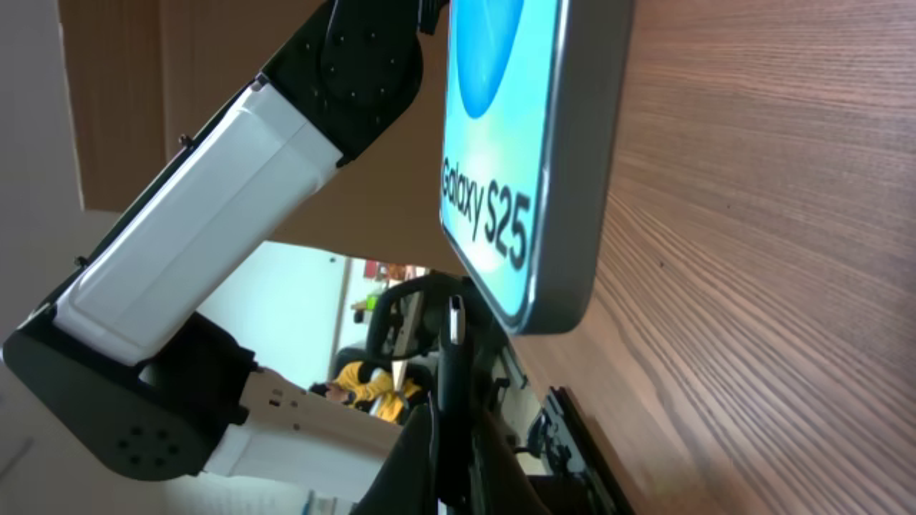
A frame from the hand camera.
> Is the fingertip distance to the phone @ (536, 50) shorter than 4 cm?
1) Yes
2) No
2)
